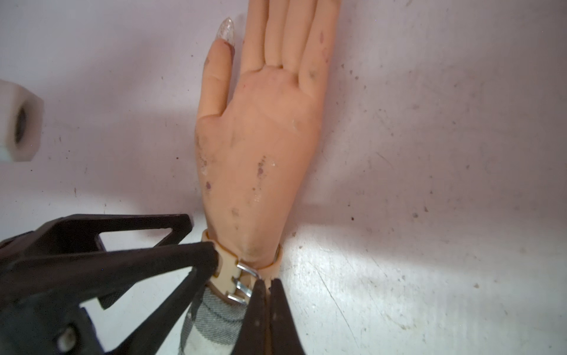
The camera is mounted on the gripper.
(1) More than 6 inches between the camera and point 231,127?
Solution: no
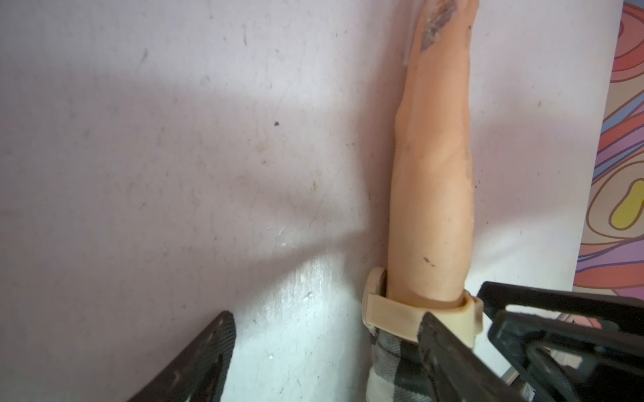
(2) More than 9 inches between the camera and point 447,46?
Solution: no
